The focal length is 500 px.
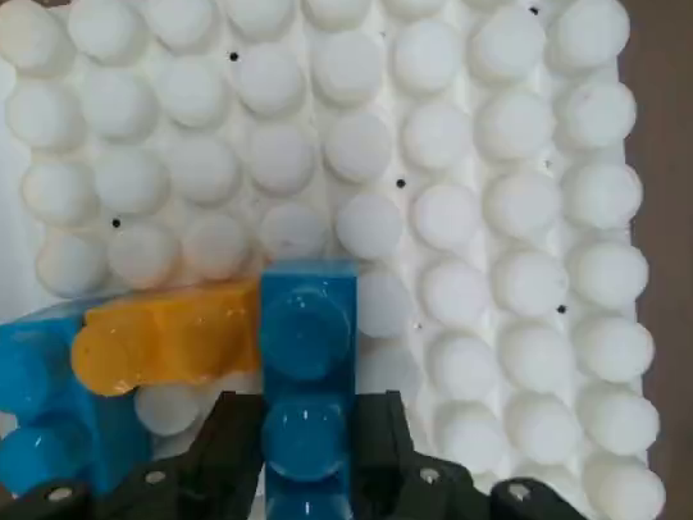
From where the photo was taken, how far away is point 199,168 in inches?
7.80

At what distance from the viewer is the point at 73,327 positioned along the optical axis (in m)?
0.177

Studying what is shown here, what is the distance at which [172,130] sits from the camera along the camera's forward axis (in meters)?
0.204

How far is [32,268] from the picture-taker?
22.5cm

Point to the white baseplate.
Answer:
(479, 205)

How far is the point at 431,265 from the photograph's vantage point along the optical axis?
20.6 cm

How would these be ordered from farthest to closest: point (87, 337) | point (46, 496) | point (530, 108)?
1. point (530, 108)
2. point (87, 337)
3. point (46, 496)

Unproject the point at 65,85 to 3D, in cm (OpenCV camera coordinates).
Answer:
(-11.5, -7.2, 20.1)

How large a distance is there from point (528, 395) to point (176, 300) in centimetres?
14.9

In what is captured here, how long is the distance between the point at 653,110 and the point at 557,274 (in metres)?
0.098

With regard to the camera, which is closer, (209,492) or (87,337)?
(209,492)

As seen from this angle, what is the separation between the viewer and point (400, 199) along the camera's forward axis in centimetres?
20.8

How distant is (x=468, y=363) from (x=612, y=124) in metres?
0.109

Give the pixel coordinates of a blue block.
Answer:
(302,386)

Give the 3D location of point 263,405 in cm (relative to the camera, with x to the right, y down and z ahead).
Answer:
(-2.3, 4.1, 13.8)

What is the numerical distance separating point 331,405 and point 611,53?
0.556 ft

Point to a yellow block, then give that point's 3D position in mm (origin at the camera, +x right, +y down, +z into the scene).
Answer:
(165, 334), at (-62, 26, 169)

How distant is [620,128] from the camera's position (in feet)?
0.629

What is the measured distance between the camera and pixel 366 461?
0.365 ft

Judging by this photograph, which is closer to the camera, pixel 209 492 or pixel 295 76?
pixel 209 492
